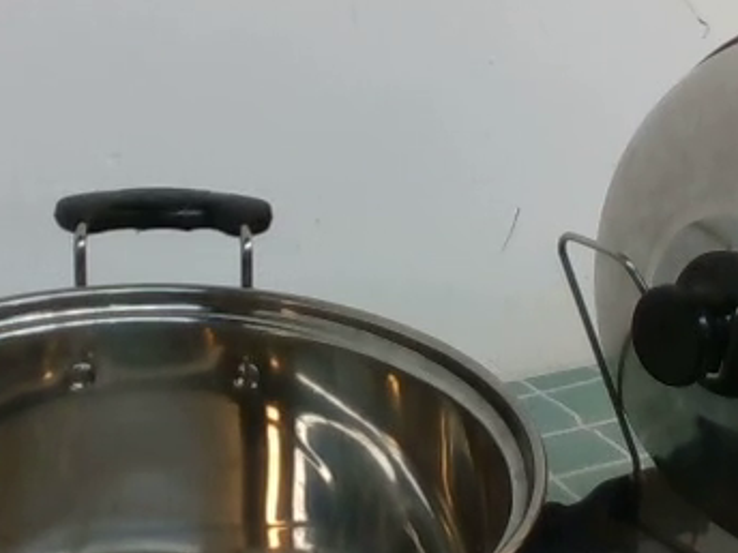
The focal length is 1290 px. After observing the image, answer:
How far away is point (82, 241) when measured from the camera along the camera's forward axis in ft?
1.756

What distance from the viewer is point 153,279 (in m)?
0.630

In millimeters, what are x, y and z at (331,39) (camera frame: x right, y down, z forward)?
(-18, -113, 625)

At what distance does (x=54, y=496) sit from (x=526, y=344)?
1.049 ft

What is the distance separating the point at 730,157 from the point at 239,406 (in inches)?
8.43

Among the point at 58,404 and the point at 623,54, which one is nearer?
the point at 58,404

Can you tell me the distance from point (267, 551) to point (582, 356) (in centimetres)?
30.7

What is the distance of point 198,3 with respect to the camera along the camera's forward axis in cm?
59.3

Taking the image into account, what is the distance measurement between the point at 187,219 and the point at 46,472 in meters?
0.116

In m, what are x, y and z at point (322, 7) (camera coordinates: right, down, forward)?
(-0.022, -0.127, 0.617)

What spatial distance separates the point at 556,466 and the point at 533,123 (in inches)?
7.34

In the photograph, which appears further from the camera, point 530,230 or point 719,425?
point 530,230

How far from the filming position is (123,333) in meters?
0.502

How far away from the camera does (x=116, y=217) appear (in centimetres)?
53.0

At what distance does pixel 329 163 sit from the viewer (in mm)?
647

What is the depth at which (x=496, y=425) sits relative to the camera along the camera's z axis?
418mm

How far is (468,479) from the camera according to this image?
43.3 cm

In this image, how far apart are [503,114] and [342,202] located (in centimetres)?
9.6

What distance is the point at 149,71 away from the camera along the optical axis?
0.594 metres

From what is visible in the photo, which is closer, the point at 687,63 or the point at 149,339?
the point at 149,339

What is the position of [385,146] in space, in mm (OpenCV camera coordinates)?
(8, -65, 656)
